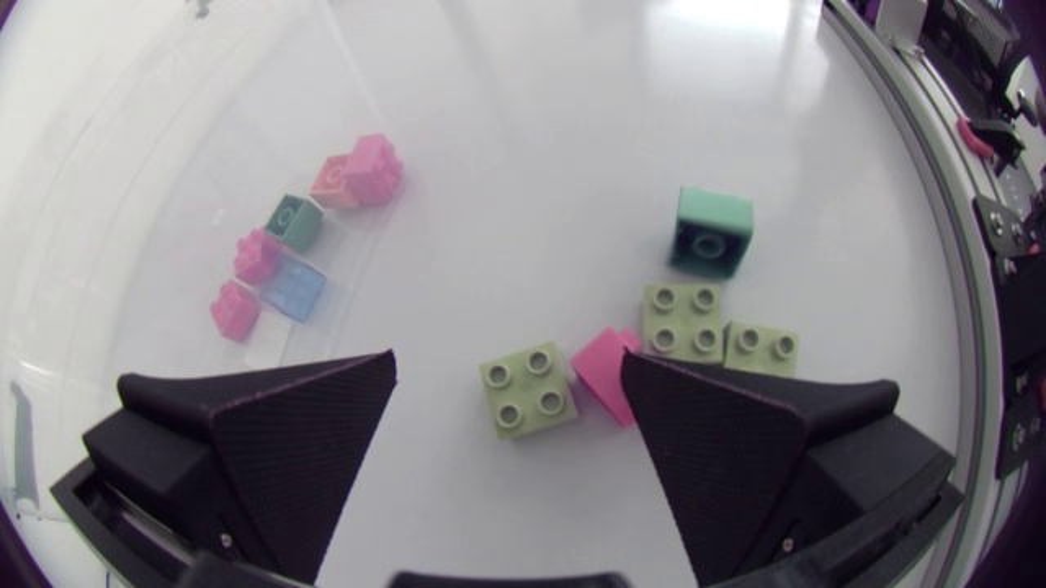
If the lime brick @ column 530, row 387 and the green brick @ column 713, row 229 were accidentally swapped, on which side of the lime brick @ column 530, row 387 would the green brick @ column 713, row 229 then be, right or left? left
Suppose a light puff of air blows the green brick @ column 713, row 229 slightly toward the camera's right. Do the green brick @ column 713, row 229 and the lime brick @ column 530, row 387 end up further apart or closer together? further apart
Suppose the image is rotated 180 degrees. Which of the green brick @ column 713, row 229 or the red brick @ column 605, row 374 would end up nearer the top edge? the red brick
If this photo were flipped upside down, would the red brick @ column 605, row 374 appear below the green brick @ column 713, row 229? no
